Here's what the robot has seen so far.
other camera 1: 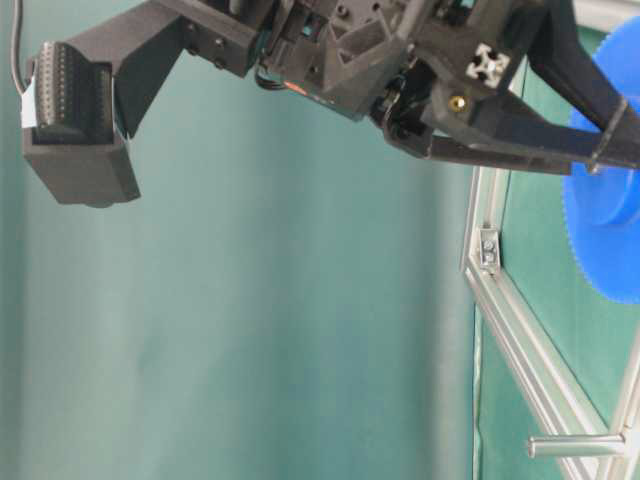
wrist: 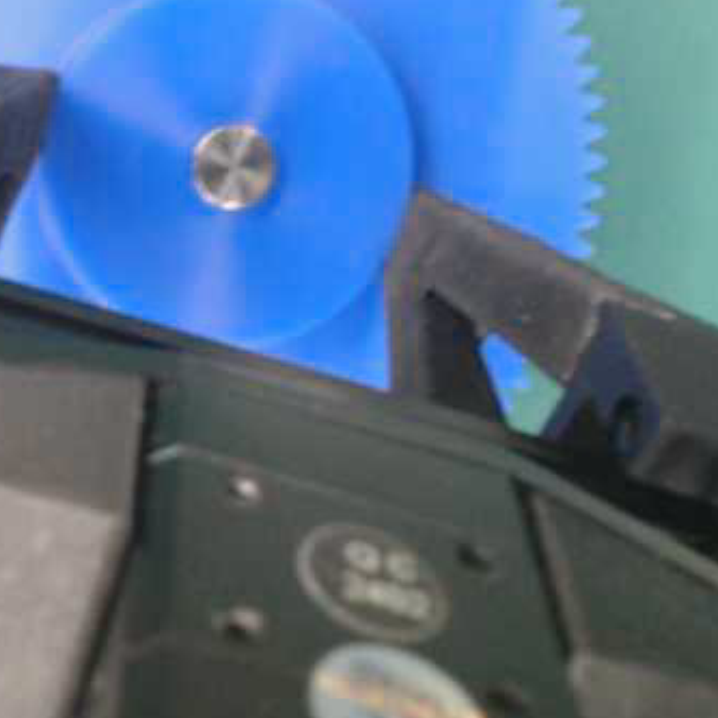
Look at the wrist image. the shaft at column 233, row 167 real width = 1.1 centimetres
